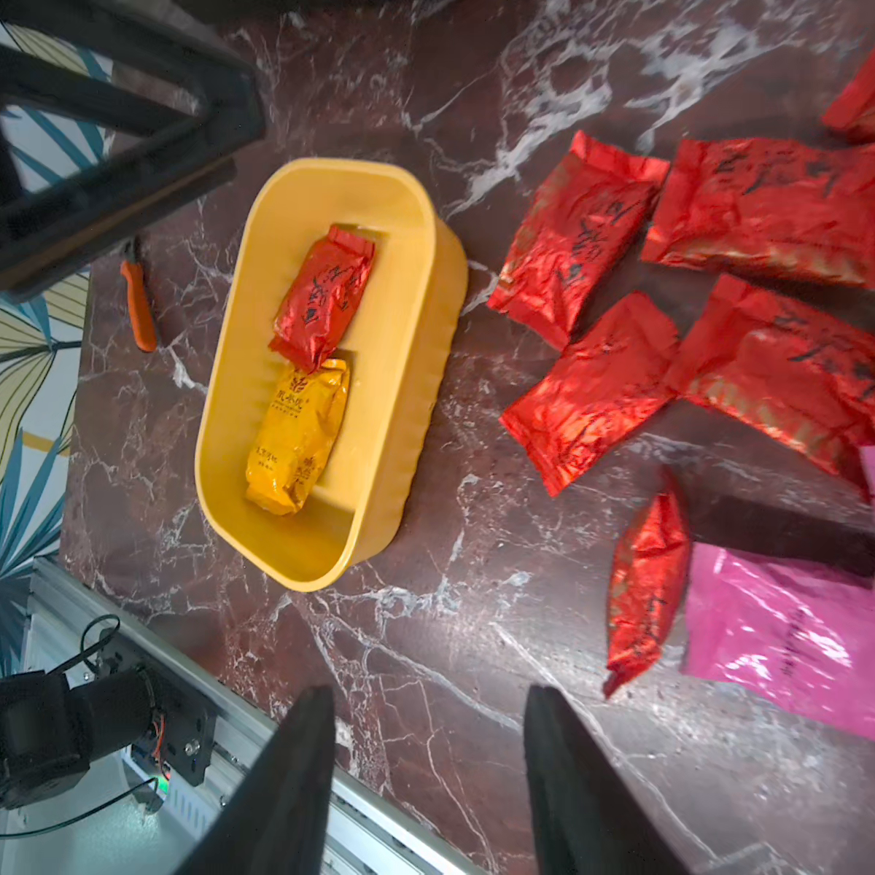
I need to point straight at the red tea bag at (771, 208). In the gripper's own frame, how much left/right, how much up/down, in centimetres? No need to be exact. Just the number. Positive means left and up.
[-14, 7]
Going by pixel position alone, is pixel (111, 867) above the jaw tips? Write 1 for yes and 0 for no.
0
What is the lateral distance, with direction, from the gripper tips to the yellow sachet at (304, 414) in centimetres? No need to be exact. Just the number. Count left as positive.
9
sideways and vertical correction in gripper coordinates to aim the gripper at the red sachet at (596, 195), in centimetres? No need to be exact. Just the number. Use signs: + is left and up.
[-9, 8]
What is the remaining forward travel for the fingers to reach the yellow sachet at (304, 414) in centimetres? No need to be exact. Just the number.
25
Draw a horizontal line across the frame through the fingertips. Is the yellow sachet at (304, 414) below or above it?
above
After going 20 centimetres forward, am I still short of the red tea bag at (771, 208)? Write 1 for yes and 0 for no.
0
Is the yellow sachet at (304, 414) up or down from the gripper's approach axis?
down
